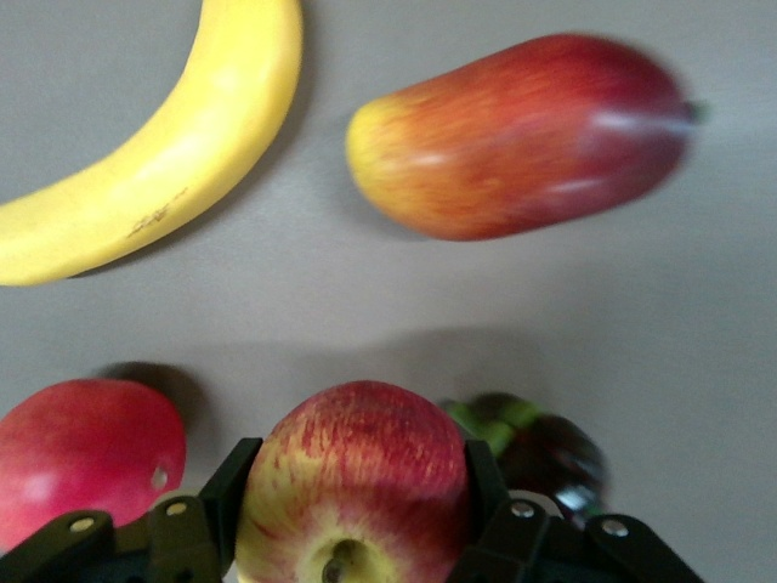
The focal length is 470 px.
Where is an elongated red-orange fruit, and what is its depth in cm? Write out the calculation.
Location: (521, 134)
Opposite edges: (363, 193), (681, 87)
Span in pixels = sqrt((681 - 363)^2 + (193 - 87)^2) = 335 px
Physical span: about 11.3 cm
Distance from the camera = focal length * physical span / span in pixels = 470 * 11.3 / 335 = 15.9 cm
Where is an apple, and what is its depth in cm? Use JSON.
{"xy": [355, 484], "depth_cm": 11.6}
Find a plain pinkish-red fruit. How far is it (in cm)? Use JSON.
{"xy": [84, 456], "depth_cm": 17.7}
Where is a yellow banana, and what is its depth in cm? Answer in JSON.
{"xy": [163, 152], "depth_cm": 17.3}
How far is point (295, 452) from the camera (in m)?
0.122
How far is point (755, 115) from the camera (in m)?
0.194
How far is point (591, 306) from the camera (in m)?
0.217
